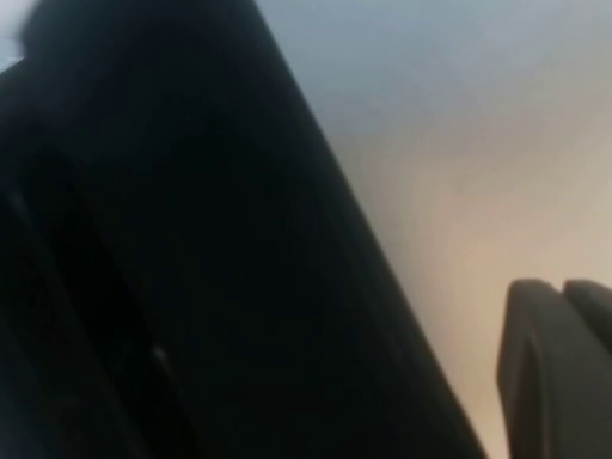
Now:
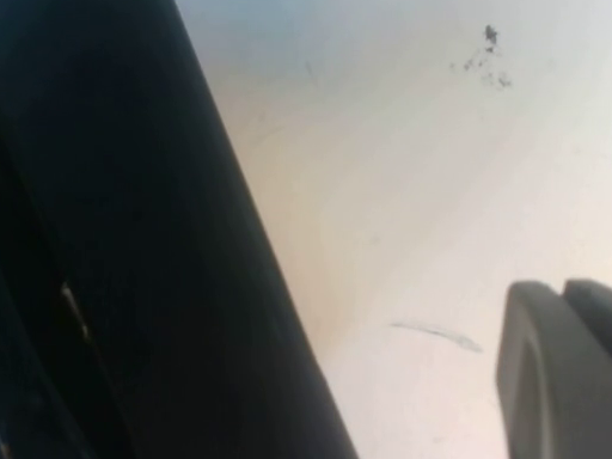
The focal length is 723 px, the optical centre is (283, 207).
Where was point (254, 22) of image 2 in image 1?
[398, 110]
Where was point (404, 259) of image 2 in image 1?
hidden
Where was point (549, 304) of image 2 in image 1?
on the gripper
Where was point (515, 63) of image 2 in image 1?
out of view
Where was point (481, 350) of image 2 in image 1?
out of view
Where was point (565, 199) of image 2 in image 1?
out of view
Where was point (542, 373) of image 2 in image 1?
on the gripper
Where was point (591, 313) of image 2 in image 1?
on the gripper
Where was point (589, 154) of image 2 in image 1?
out of view
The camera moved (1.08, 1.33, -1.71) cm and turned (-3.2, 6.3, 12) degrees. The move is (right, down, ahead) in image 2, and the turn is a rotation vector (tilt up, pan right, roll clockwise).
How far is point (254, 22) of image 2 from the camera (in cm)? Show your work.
Match in image 1: (398, 110)
Lens distortion: small
With the camera's turn undone = (398, 110) rotated by (3.2, -6.3, -12) degrees = (292, 56)
Parallax in x = 292 − 254 = 38 px
Pixels from centre = 292 − 283 = 9 px
Depth = (focal length × move right − pixels from centre × move ahead) ÷ parallax = (723 × 1.08 − 9 × (-1.71)) ÷ 38 = (780.84 − (-15.39)) ÷ 38 = 796.23 ÷ 38 = 21.0 cm
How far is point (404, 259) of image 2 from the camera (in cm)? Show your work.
Match in image 1: hidden, so can't triangulate
Estimated depth ≈ 20.8 cm
